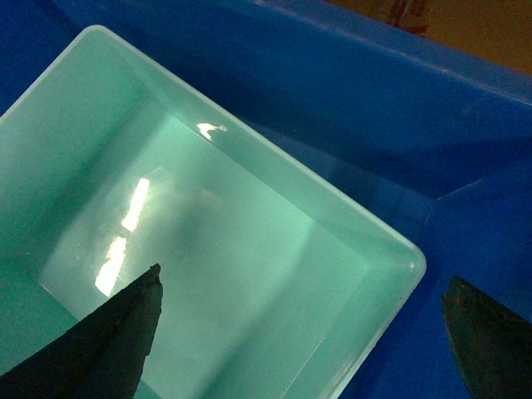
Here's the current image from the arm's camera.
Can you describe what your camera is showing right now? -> An empty pale green plastic container sits inside a larger dark blue one, with my dark gripper fingers at the lower edges and a bit of brown surface at the top.
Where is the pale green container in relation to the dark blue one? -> The pale green container is inside the dark blue one.
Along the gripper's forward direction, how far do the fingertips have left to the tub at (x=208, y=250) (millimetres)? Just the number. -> 178
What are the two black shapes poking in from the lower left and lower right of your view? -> My gripper's fingers
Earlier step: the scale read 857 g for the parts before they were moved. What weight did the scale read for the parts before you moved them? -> 857 g
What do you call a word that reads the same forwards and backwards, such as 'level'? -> A word like that is called a palindrome.
